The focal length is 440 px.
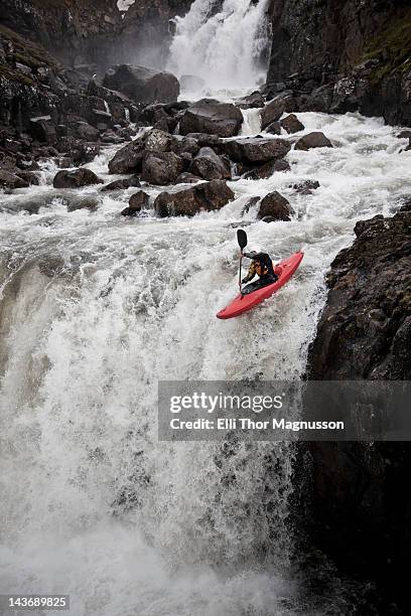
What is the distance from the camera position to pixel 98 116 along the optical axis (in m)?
26.5

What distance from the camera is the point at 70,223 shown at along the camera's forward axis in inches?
475

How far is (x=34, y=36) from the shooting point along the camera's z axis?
140ft

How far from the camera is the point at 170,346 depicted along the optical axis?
7.58 meters

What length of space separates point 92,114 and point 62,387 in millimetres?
23624

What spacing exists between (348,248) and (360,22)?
2312 cm

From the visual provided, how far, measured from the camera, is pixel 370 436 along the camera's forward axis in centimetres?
522

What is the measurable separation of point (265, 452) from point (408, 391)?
233 cm

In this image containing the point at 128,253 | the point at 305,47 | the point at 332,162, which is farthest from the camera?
the point at 305,47

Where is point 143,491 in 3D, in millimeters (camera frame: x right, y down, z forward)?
(-966, 2865, 6852)

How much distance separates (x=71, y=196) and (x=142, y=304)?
797 centimetres

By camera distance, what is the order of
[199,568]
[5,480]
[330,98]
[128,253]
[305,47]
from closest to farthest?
[199,568], [5,480], [128,253], [330,98], [305,47]

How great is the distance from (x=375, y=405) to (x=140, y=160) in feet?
44.2

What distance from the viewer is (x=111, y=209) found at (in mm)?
13039

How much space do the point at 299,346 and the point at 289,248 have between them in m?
3.35

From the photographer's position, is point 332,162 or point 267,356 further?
point 332,162

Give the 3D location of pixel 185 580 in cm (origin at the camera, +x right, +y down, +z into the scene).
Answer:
(-27, 374, 603)

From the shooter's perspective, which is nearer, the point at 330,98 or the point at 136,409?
the point at 136,409

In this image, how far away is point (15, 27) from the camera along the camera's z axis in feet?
137

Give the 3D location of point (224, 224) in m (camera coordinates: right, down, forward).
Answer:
(0.47, -2.11, 11.17)

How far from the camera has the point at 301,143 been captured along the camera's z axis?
16.7 m

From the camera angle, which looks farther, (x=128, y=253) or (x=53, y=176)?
(x=53, y=176)

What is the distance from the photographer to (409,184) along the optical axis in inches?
453
